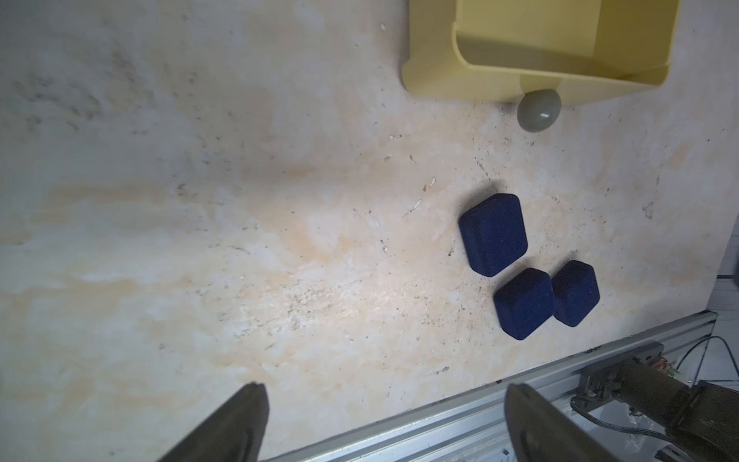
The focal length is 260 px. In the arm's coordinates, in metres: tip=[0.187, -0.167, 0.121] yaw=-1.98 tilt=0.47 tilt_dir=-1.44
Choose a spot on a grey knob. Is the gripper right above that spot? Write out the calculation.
Grey knob: pixel (540, 106)
Where the gripper would land: (319, 282)
Offset right in the picture ≈ 0.156 m
Offset up in the picture ≈ 0.118 m
Picture right, in the arm's axes = (cos(yaw), sin(yaw)) = (cos(-1.98), sin(-1.98)) = (-0.398, -0.917)
Picture up, in the arm's axes = (-sin(yaw), cos(yaw)) = (0.917, -0.398)
Move = offset right × picture right + offset up × picture up = 0.156 × (-0.398, -0.917) + 0.118 × (0.917, -0.398) = (0.046, -0.190) m
New position = tip + move = (0.187, -0.167) + (0.046, -0.190) = (0.233, -0.357) m
Length of the move = √(0.046² + (-0.190)²) = 0.195 m
Lined up (within 0.02 m)? 0.195 ≥ 0.02, so no
